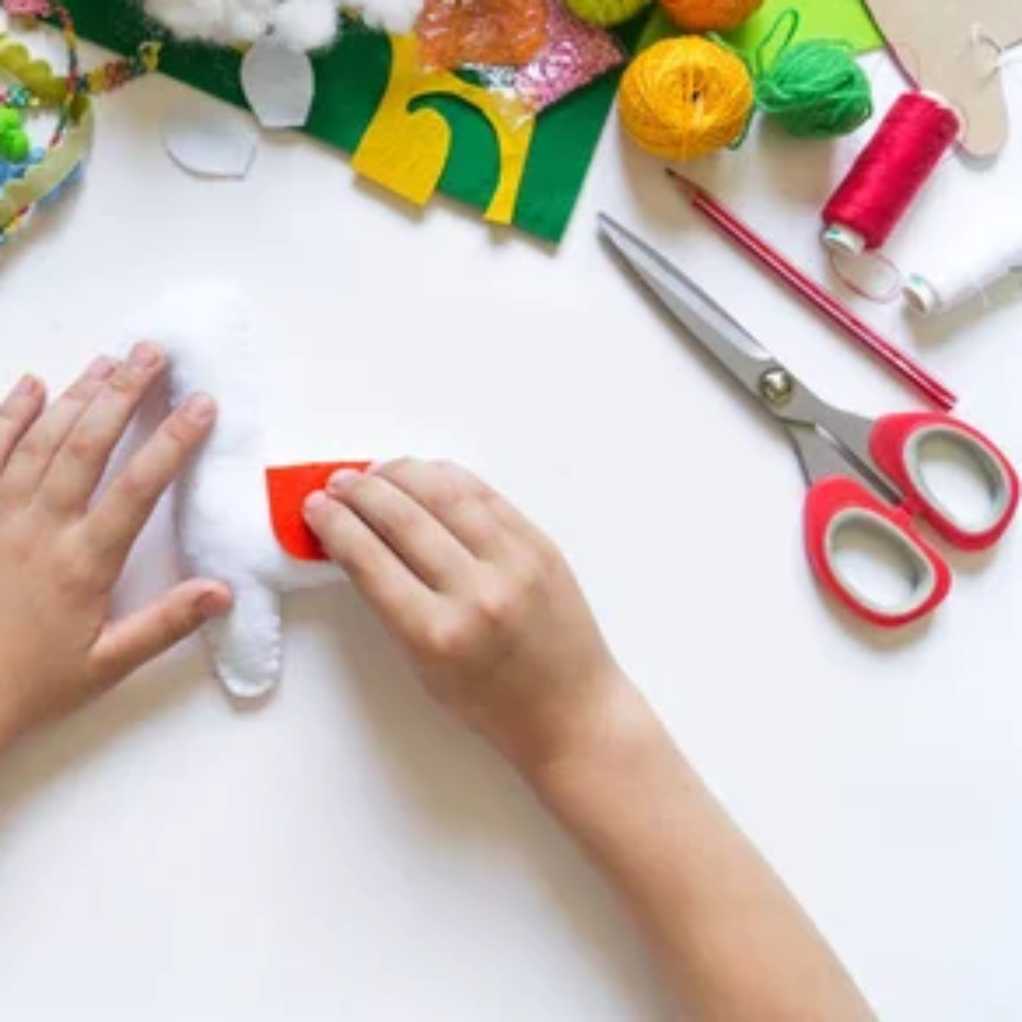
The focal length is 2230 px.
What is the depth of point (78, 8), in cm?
75.5
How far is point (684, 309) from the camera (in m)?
0.744
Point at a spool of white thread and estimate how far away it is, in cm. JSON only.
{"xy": [988, 257], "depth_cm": 74.2}
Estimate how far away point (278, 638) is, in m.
0.731
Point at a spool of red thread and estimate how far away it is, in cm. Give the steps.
Position in the image: (890, 173)
Opposite edges: (838, 246), (943, 99)
Size in pixels = √((943 - 838)² + (246 - 99)²) = 181 px
Physical size ≈ 6.0 cm
Distance from the camera = focal length × physical size / size in pixels = 2230 × 6.0 / 181 = 73.9 cm
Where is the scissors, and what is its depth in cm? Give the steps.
Position in the image: (848, 456)
Opposite edges: (600, 222), (974, 551)
Size in pixels = √((974 - 600)² + (551 - 222)²) = 498 px
Physical size ≈ 16.5 cm
Distance from the camera = focal length × physical size / size in pixels = 2230 × 16.5 / 498 = 73.9 cm
